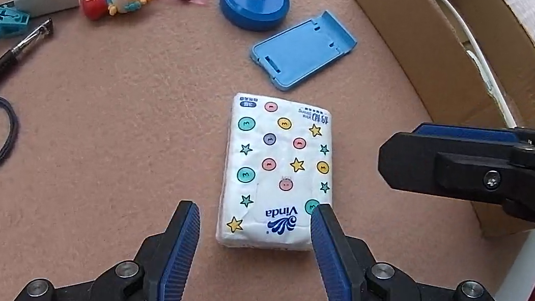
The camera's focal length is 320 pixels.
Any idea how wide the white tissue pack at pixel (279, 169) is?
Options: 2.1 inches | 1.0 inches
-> 2.1 inches
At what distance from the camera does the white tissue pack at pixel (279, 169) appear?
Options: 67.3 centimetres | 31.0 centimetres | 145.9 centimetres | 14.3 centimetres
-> 14.3 centimetres
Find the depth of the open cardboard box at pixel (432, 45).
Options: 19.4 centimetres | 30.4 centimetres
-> 19.4 centimetres
